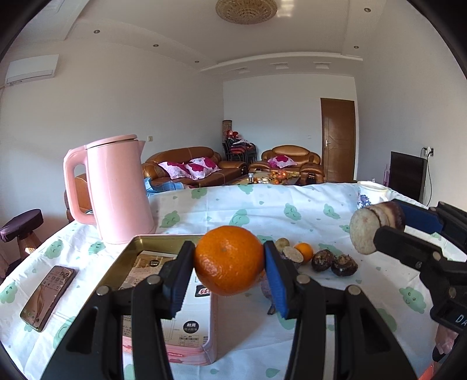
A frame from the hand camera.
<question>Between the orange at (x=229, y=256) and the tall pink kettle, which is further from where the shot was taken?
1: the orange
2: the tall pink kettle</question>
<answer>2: the tall pink kettle</answer>
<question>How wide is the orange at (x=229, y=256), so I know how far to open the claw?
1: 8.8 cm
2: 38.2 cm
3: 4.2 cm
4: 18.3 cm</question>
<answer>3: 4.2 cm</answer>
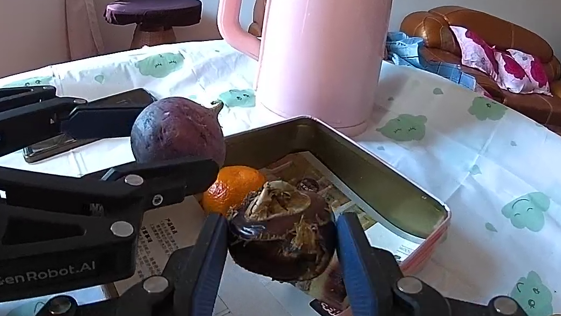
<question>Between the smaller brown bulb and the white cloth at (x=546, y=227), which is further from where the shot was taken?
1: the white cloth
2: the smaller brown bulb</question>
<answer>1: the white cloth</answer>
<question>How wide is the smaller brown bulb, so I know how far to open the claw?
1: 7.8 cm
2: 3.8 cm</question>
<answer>2: 3.8 cm</answer>
